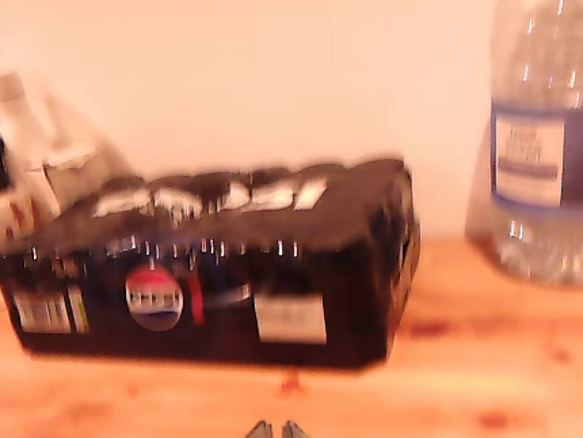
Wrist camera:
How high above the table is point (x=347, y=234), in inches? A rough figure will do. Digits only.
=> 5
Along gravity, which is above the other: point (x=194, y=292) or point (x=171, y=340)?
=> point (x=194, y=292)
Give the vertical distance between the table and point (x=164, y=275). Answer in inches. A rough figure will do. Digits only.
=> 4
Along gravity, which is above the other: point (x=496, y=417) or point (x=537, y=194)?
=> point (x=537, y=194)
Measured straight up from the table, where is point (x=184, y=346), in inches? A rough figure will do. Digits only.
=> 1
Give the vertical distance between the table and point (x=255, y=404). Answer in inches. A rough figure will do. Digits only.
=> 0
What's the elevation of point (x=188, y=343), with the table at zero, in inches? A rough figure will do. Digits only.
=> 1
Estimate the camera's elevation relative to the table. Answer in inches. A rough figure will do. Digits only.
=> 12
